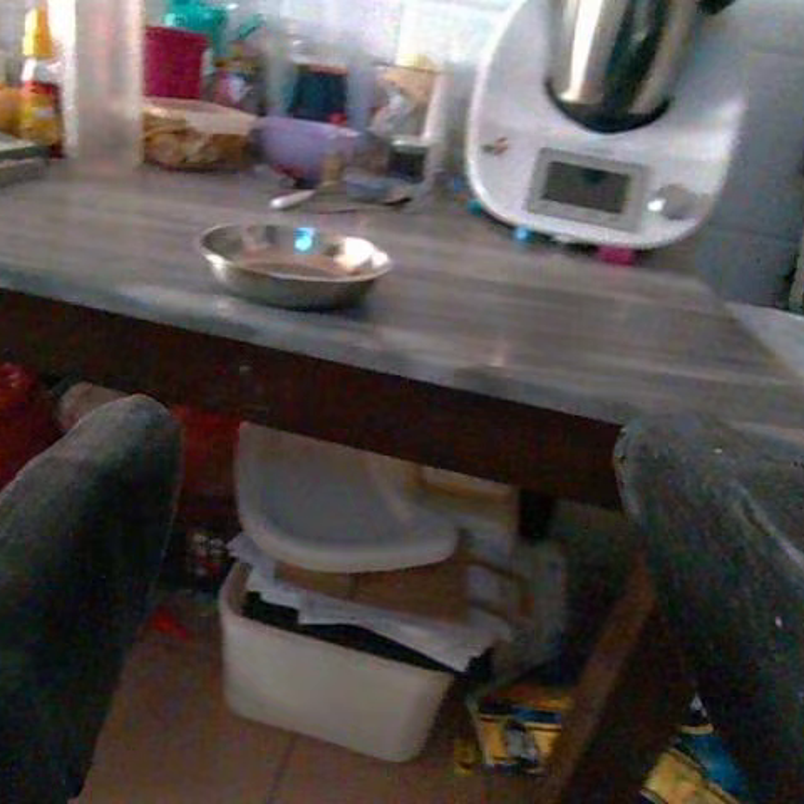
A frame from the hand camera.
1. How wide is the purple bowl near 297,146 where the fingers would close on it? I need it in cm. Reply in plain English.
The true width of the purple bowl near 297,146 is 6.7 centimetres.
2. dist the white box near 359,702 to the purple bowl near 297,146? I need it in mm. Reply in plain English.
The vector from the white box near 359,702 to the purple bowl near 297,146 has a length of 672 millimetres.
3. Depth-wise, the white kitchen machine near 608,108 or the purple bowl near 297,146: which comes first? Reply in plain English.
Comparing the white kitchen machine near 608,108 with the purple bowl near 297,146, the nearer to the camera is the white kitchen machine.
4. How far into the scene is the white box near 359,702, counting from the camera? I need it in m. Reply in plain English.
The camera sees the white box near 359,702 at a depth of 0.811 metres.
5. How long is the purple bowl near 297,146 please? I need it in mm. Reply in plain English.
The overall length of the purple bowl near 297,146 works out to 112 millimetres.
